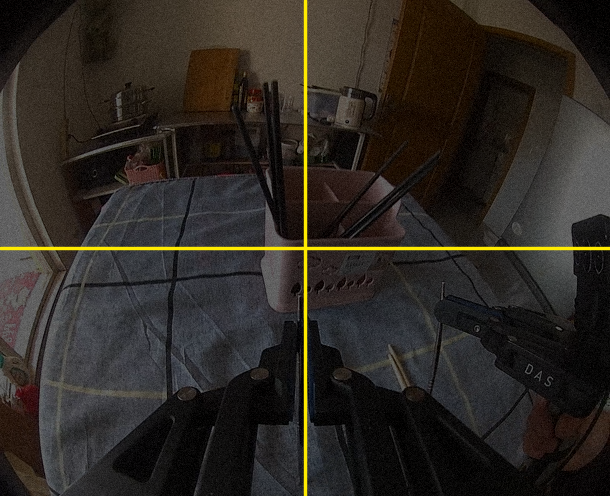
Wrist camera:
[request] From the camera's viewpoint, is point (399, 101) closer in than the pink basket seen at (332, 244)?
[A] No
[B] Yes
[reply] [A] No
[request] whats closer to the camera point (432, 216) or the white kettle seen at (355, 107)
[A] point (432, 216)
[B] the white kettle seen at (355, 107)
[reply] [B] the white kettle seen at (355, 107)
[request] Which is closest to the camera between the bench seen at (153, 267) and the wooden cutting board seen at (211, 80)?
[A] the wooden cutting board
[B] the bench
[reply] [B] the bench
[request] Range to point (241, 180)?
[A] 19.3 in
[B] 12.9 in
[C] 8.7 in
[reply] [A] 19.3 in
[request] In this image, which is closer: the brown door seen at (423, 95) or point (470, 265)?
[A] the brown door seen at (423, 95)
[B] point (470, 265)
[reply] [B] point (470, 265)
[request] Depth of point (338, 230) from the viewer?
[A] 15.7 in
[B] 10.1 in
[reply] [B] 10.1 in
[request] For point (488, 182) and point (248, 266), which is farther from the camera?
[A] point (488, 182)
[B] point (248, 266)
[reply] [A] point (488, 182)
